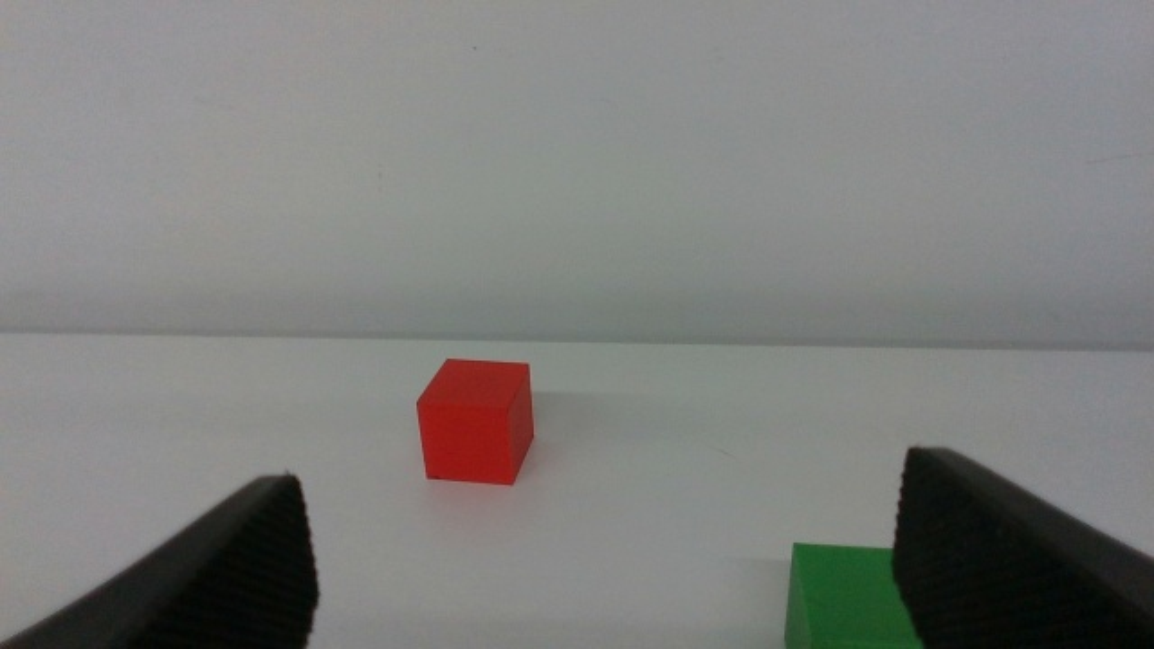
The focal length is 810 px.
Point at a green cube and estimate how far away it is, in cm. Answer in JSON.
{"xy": [848, 613], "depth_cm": 28.5}
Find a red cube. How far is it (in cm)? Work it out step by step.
Location: (475, 404)
Edges: (471, 480), (478, 361)
Size in the image = √((478 − 471)² + (480 − 361)²) = 119 px
Actual size ≈ 6.6 cm
Depth = focal length × actual size ÷ size in the image = 810 × 6.6 ÷ 119 = 44.9 cm
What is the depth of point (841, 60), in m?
0.56
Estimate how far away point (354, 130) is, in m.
0.61
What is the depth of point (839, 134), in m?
0.59
